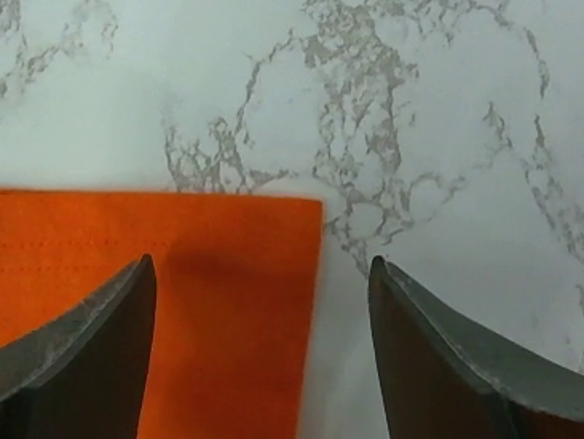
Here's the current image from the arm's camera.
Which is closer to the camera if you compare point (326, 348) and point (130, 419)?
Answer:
Going with point (130, 419).
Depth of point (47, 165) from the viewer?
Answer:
About 16.4 cm.
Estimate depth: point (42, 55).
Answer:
Close to 16.4 cm.
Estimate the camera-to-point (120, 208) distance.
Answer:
That's 16.2 cm.
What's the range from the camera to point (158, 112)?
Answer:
Depth: 16.3 cm.
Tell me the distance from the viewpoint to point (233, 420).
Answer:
Point (233, 420) sits about 16.1 cm away.
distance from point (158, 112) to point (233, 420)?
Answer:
8.2 cm or so.
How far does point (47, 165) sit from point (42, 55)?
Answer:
Roughly 3.0 cm.
